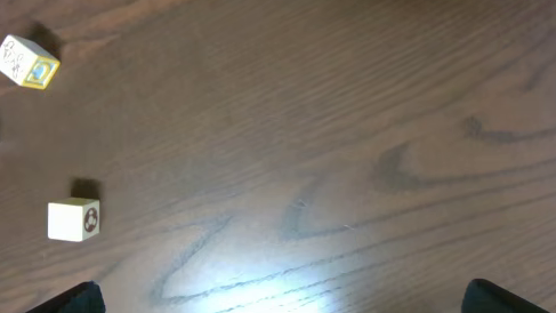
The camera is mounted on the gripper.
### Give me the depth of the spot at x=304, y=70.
~31.0 cm

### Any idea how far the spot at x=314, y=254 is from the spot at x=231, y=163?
~10.6 cm

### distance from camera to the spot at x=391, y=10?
~30.1 cm

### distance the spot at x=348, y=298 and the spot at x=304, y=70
~19.9 cm

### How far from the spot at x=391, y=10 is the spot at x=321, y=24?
~5.6 cm

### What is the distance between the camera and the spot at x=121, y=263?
~33.5 cm

